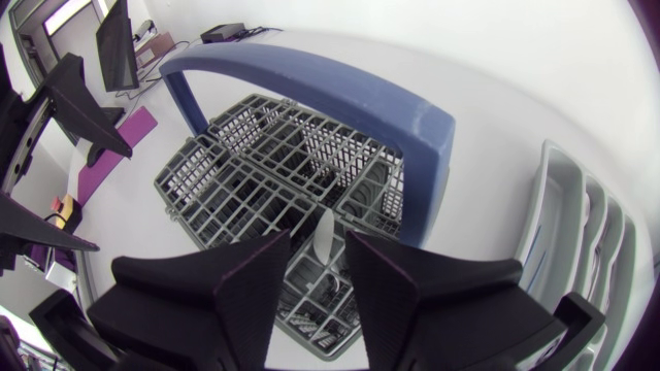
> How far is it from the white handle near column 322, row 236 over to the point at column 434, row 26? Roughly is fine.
approximately 23 inches
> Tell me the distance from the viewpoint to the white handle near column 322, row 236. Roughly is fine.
approximately 5 inches
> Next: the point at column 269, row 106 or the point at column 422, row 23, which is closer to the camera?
the point at column 269, row 106
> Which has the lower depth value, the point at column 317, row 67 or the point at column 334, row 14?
the point at column 317, row 67
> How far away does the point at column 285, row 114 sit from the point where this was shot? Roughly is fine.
approximately 8 inches
